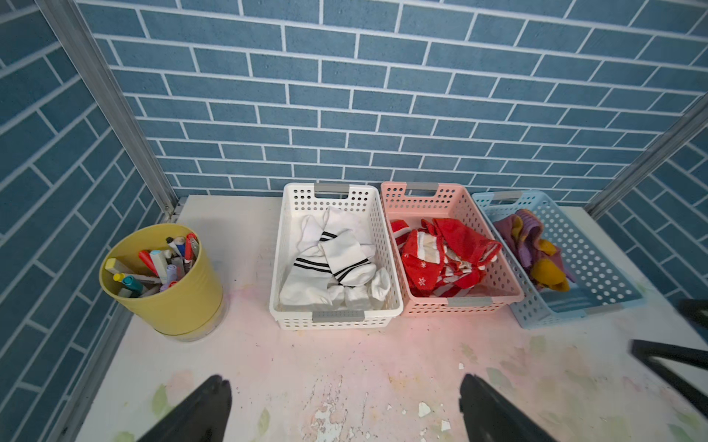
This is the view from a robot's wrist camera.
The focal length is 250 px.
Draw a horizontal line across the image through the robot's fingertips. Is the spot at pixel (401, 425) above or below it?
below
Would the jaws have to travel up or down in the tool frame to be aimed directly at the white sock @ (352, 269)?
down
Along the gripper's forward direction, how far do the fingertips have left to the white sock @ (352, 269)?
35.8 centimeters
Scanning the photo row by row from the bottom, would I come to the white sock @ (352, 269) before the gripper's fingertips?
no
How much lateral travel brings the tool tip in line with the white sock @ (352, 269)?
1.4 centimeters right
